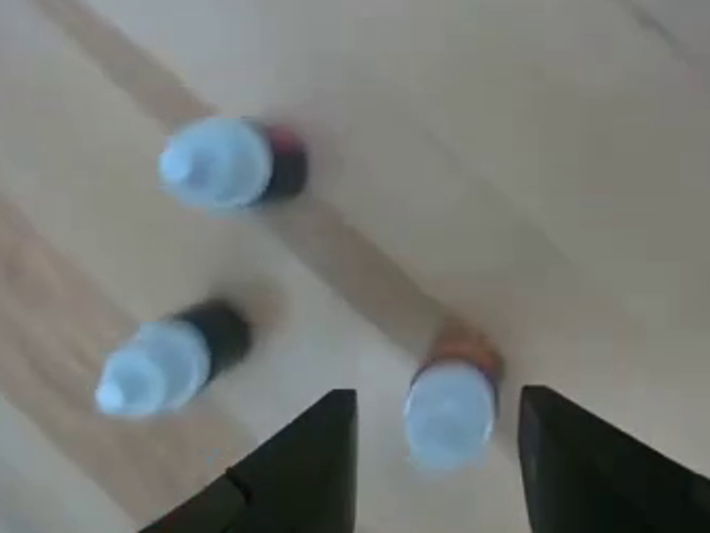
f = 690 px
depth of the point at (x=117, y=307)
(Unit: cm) 18.8 cm.
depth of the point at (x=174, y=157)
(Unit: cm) 12.3 cm.
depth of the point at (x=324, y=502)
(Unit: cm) 7.4 cm.
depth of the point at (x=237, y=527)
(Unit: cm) 6.3 cm.
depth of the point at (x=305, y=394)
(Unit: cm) 17.5 cm.
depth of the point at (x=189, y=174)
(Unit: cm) 12.4 cm.
